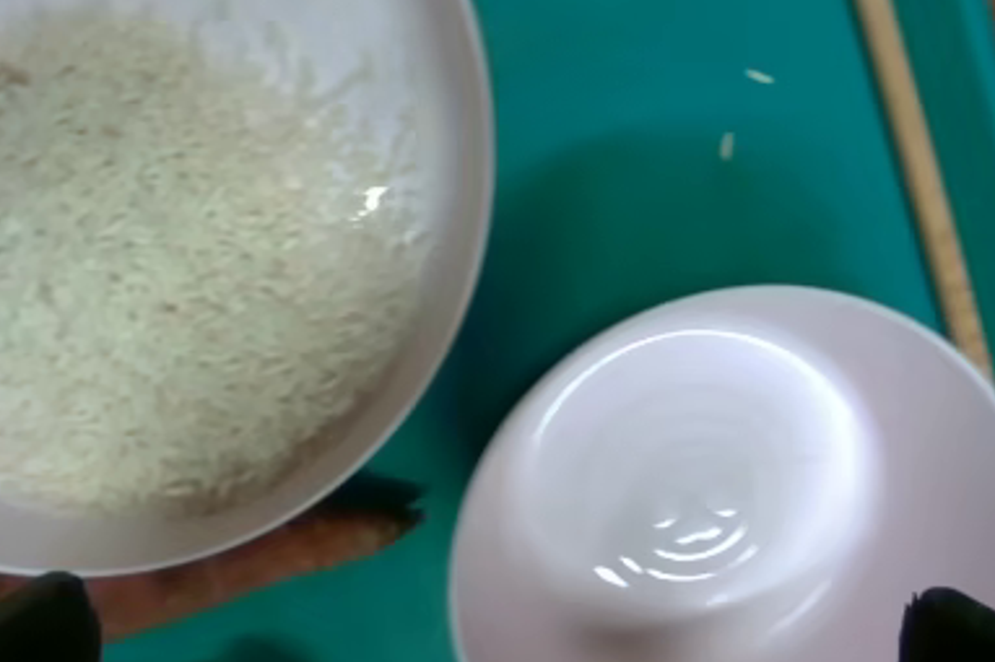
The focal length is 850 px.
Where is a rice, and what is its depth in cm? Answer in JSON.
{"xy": [125, 216], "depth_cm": 19.2}
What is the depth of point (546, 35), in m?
0.192
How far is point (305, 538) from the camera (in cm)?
19.6
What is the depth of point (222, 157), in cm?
19.3
